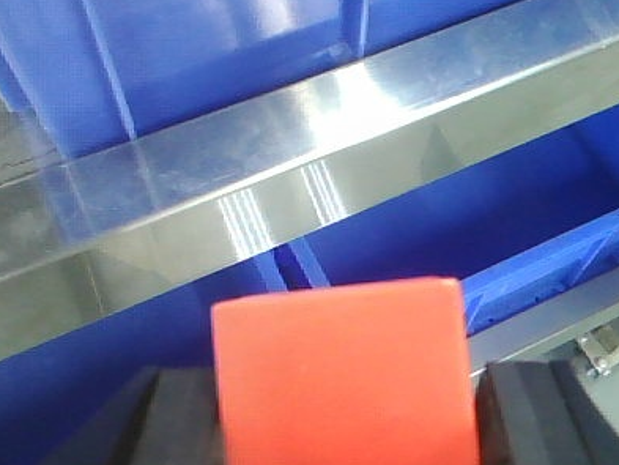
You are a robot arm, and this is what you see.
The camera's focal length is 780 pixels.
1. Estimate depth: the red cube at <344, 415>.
11 cm.
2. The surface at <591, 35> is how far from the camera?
33 cm.
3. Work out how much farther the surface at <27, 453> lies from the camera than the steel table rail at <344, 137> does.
44 cm.
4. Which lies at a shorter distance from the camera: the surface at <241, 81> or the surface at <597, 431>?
The surface at <597, 431>.
